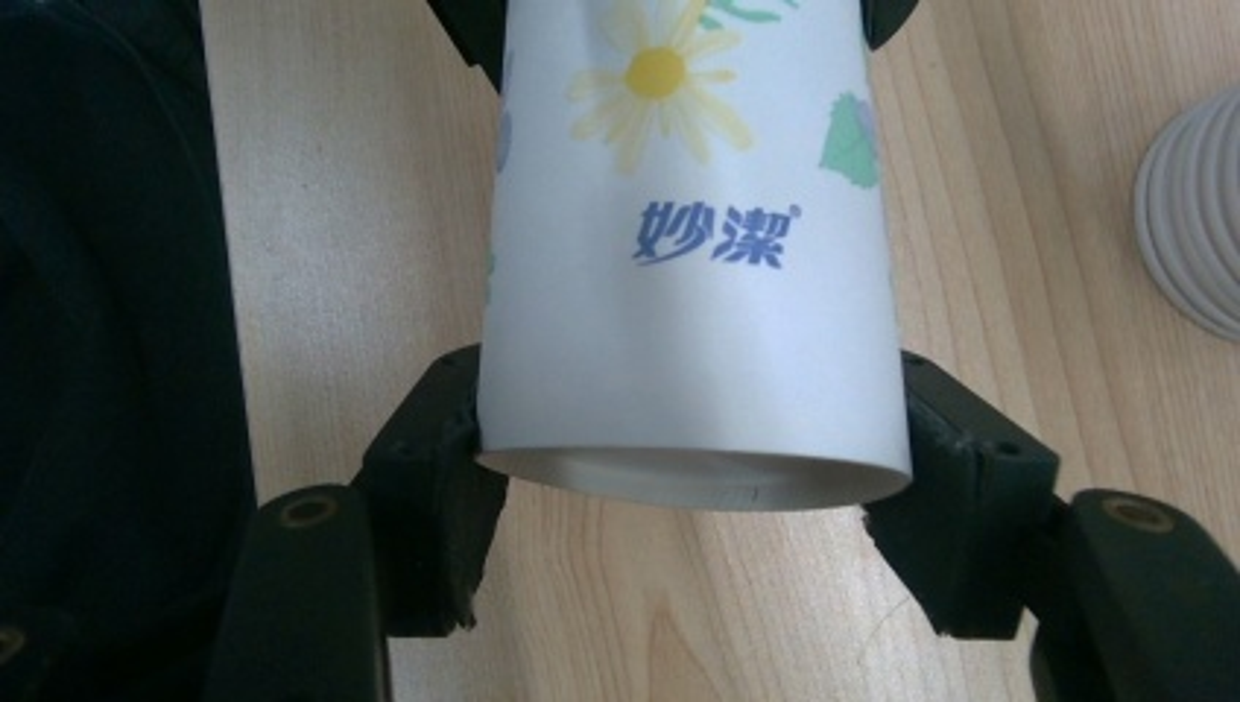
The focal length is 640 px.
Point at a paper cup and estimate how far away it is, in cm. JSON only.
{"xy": [691, 387], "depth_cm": 6.0}
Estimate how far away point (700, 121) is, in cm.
6.3
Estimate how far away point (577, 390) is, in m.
0.06
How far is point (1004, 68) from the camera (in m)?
0.18
